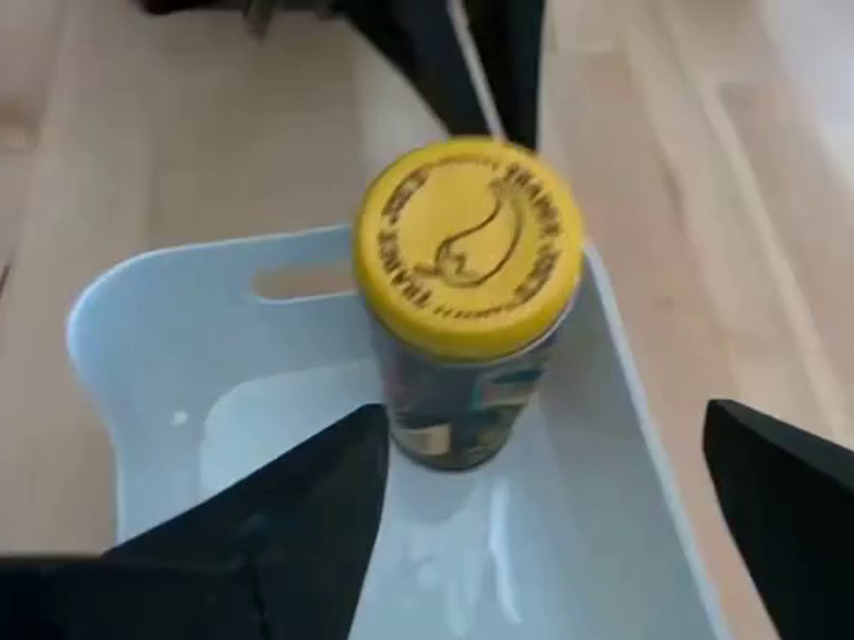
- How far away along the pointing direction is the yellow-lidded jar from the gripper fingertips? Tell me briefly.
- About 2.3 centimetres along the axis.
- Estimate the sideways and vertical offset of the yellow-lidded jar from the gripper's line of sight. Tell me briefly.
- About 1.3 centimetres to the left and 1.8 centimetres up.
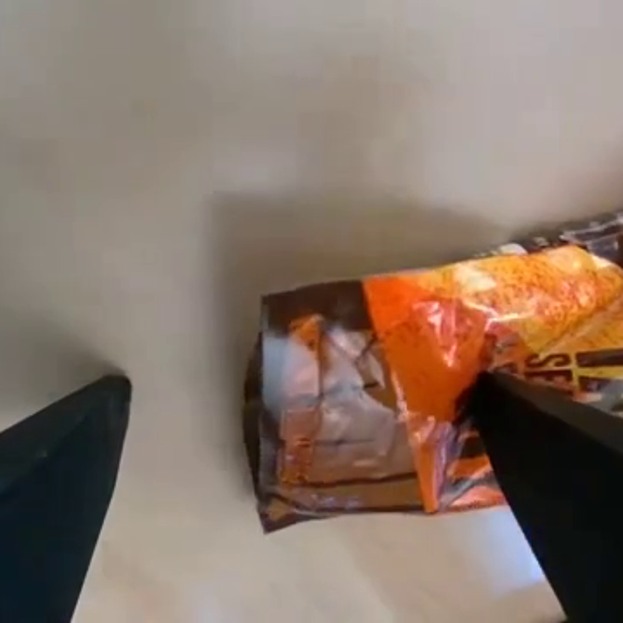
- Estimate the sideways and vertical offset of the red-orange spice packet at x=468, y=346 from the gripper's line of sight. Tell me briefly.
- About 3.0 centimetres to the right and 1.5 centimetres up.
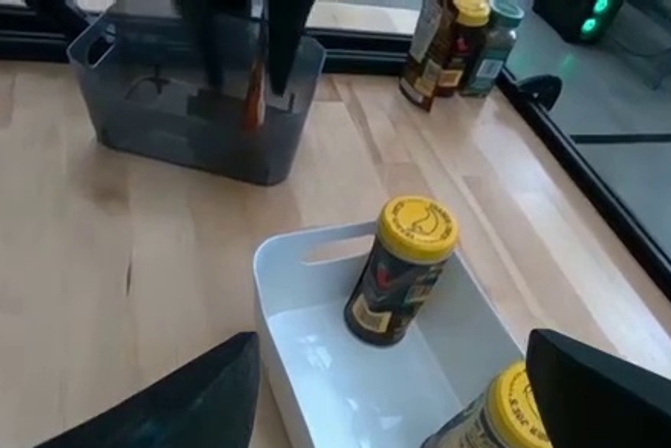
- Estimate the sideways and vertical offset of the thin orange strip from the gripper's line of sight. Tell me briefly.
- About 8.1 centimetres to the left and 4.8 centimetres up.
